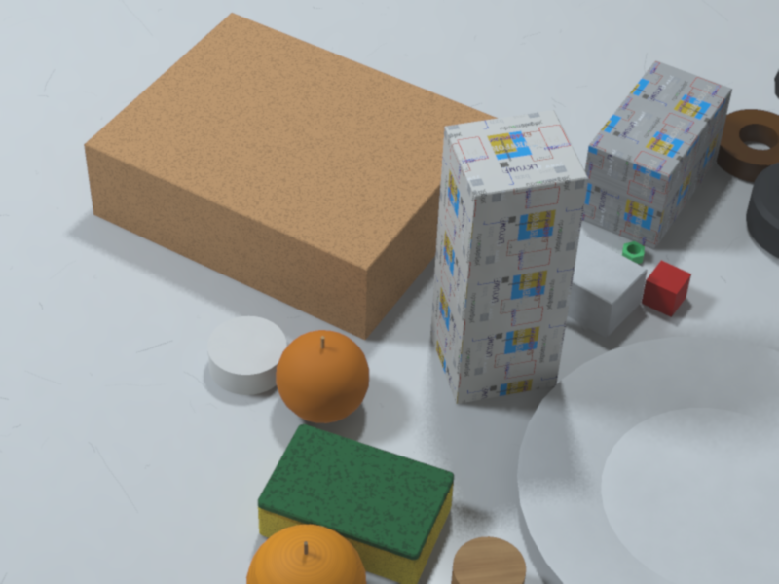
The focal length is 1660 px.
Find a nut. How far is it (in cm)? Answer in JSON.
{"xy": [634, 249], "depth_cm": 126.4}
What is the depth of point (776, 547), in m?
1.075
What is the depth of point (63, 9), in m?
1.458
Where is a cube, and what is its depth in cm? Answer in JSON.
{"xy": [666, 288], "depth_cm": 120.6}
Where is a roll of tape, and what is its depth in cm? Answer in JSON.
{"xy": [746, 130], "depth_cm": 135.0}
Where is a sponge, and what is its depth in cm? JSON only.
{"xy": [359, 500], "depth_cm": 105.2}
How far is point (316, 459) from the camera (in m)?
1.074
